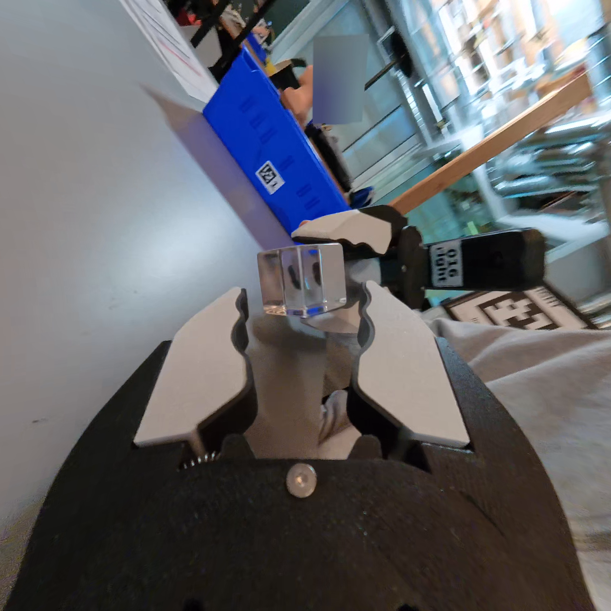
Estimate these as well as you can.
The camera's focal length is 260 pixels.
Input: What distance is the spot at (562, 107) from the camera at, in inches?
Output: About 86.2 in
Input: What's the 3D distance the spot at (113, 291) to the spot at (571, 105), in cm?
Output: About 354.6 cm
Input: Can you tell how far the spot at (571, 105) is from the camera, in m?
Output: About 2.175 m
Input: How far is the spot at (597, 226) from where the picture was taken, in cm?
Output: About 253.5 cm
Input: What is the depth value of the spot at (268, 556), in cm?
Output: About 4.1 cm
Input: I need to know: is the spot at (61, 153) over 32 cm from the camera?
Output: No
